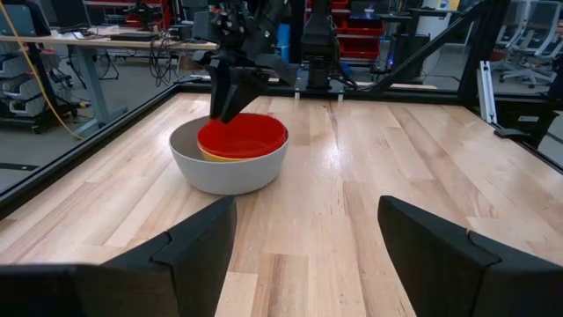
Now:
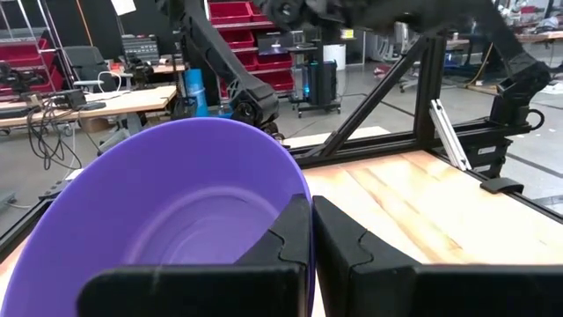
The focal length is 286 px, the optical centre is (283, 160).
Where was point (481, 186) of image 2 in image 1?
[494, 132]
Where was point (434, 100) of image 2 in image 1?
[483, 61]
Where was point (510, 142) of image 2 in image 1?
[556, 115]
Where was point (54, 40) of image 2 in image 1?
out of view
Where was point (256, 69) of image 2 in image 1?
[343, 32]
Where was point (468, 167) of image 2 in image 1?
[494, 121]
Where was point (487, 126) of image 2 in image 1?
[539, 98]
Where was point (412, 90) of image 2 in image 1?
[513, 80]
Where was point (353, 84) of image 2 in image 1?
[444, 65]
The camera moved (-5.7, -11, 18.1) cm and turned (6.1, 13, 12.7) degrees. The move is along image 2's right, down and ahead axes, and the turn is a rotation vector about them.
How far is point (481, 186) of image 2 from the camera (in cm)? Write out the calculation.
Match in image 1: (494, 132)
Lens distortion: small
Without the rotation = (494, 132) rotated by (-6.1, -13, -12.7) degrees = (399, 131)
Shift in x = 399 - 481 = -82 px
Pixels from centre = 399 - 283 = 116 px
Depth = (focal length · move right - pixels from centre · move ahead) / shift = (286 · (-5.7) - 116 · 18.1) / (-82) = (-1630.2 - 2099.6) / (-82) = -3729.8 / (-82) = 45.5 cm
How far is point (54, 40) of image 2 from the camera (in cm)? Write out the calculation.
Match in image 1: out of view, so can't triangulate
Estimated depth ≈ 344.2 cm
